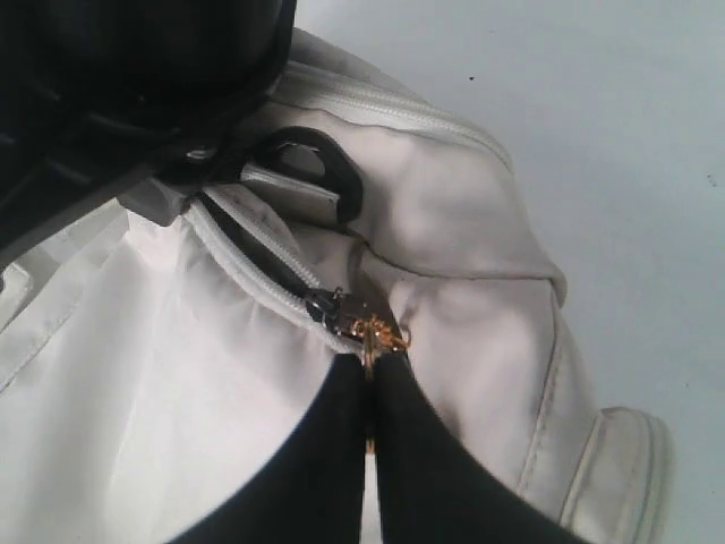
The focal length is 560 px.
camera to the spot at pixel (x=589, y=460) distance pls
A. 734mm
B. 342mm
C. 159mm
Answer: C
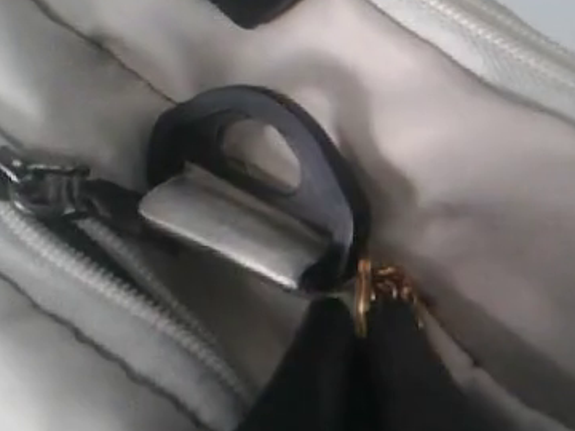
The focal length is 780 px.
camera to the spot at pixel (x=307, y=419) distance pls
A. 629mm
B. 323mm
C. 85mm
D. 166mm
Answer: C
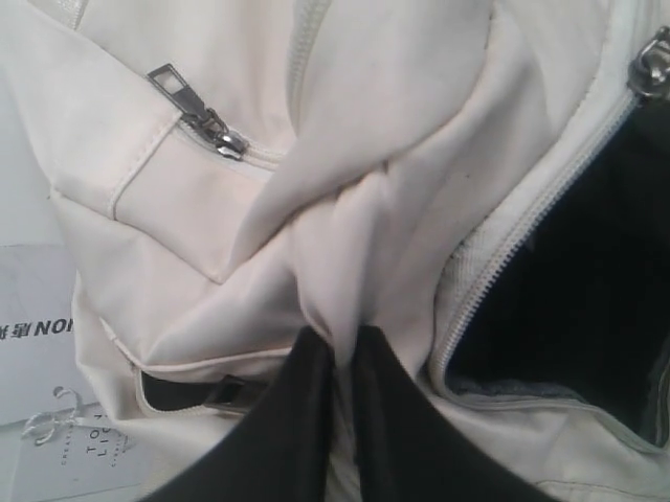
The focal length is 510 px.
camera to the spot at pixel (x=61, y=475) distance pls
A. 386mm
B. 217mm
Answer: B
